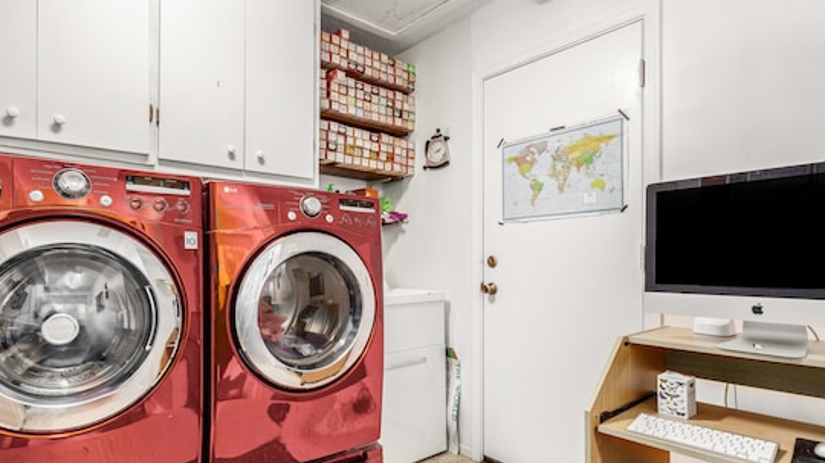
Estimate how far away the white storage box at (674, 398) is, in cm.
133.5
